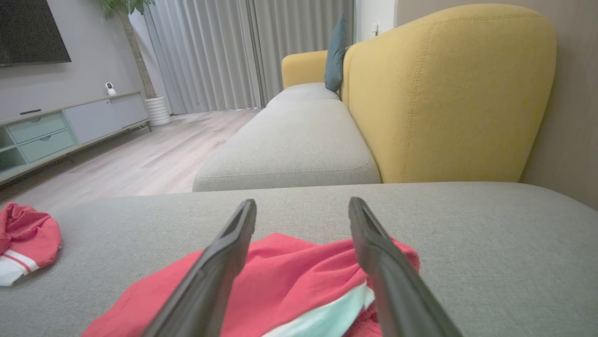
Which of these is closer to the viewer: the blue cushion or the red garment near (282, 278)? Closer: the red garment
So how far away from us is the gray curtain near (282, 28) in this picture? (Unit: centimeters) It's roughly 329.7 cm from the lens.
